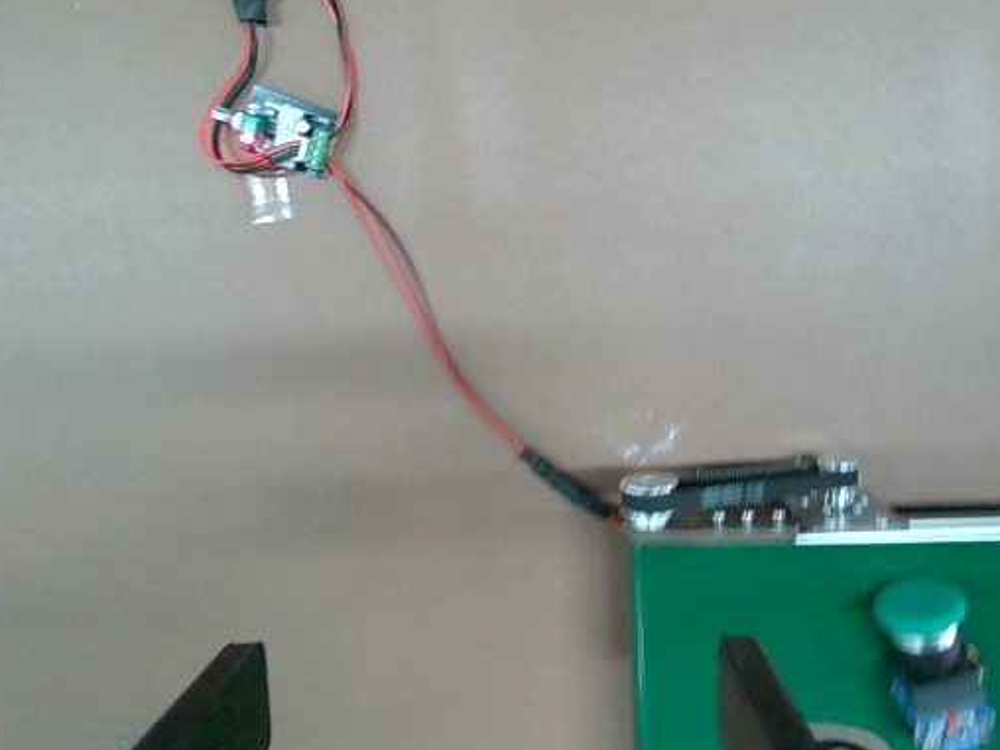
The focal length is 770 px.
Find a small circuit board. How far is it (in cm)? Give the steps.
Position in the image: (274, 123)
Endpoints: (231, 112), (331, 148)
Span in pixels = sqrt((331 - 231)^2 + (148 - 112)^2) = 106 px
True span: about 5.6 cm
Depth = focal length * true span / span in pixels = 770 * 5.6 / 106 = 40.7 cm
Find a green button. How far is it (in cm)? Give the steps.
Position in the image: (918, 605)
Endpoints: (875, 607), (965, 607)
Span in pixels = 965 - 875 = 90 px
True span: about 4.0 cm
Depth = focal length * true span / span in pixels = 770 * 4.0 / 90 = 34.2 cm
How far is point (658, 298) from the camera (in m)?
0.41
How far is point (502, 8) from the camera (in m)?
0.40
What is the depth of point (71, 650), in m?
0.47
